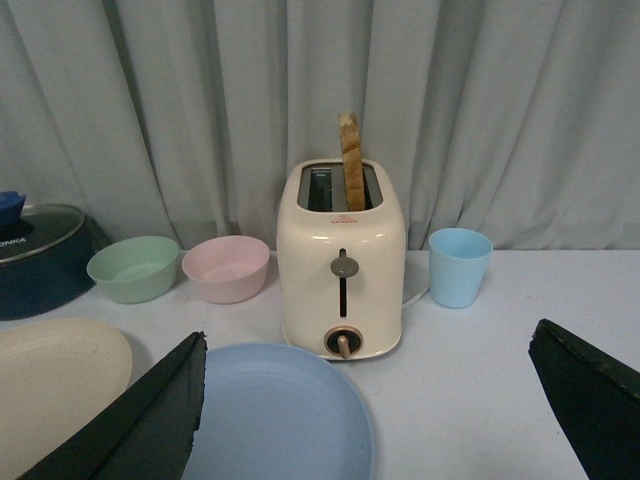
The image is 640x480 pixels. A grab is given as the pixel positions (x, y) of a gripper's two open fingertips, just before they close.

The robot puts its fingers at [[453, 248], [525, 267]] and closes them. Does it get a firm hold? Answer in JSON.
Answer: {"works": false, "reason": "finger_hits_object"}

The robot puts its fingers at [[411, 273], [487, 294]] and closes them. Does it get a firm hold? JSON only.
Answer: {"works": false, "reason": "slips"}

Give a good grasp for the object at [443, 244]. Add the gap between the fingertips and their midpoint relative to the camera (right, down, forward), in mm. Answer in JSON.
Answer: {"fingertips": [[420, 253], [493, 267]], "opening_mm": 90, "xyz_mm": [171, 20, 502]}

